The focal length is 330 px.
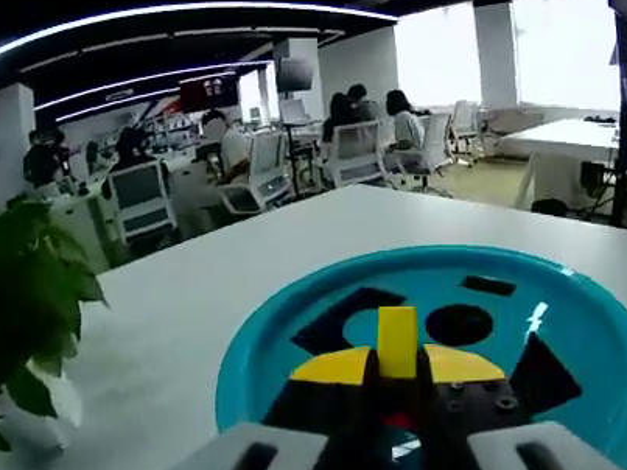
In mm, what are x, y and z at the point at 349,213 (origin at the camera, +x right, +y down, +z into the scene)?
(99, -58, 902)

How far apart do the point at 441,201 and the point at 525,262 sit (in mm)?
752

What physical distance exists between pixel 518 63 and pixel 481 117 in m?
1.01

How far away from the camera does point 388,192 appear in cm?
104.0

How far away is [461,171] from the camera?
3.88 metres

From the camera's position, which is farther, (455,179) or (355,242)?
(455,179)

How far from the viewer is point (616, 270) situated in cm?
39.1

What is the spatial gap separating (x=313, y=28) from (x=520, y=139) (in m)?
4.61

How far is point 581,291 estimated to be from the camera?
0.13 metres

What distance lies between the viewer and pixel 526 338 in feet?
0.41

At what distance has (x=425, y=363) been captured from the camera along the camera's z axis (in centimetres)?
10.3

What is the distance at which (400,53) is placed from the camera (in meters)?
4.90

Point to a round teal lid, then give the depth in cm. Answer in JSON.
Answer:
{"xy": [585, 341], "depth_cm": 10.5}

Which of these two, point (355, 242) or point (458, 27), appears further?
point (458, 27)

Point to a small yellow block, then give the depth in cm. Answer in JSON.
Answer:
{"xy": [399, 338], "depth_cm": 11.7}

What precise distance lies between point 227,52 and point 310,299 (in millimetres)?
6876

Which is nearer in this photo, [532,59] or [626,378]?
[626,378]

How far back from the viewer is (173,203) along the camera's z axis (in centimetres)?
263.1

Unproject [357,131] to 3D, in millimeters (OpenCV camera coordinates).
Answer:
(317, -786, 2392)
